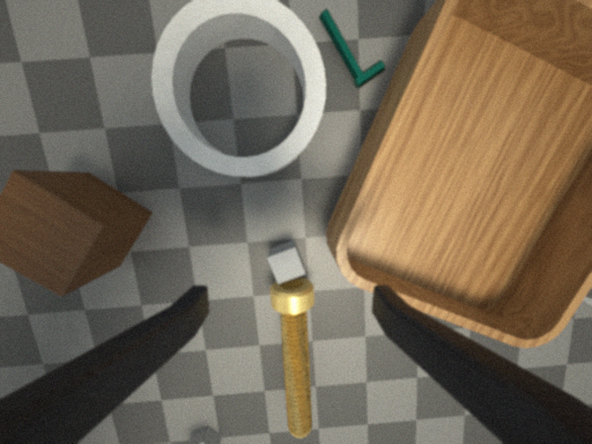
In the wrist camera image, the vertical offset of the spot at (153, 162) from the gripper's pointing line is 2.5 inches up.
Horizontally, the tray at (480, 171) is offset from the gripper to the right.
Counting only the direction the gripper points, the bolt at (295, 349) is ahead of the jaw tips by 1.8 inches.
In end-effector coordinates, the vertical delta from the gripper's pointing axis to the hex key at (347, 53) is 5.1 inches up.
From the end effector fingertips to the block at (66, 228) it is 4.8 inches.
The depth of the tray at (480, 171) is 6.7 inches.
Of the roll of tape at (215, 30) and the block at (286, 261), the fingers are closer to the block.
